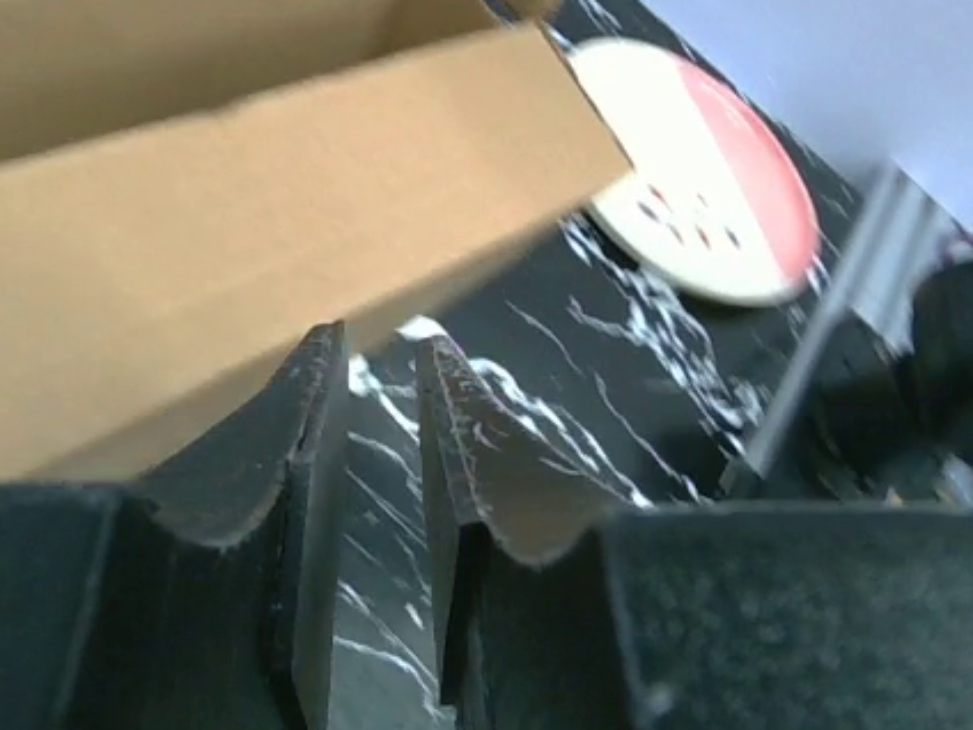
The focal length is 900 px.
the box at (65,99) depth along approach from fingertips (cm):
11.4
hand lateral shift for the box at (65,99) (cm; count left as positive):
9.4
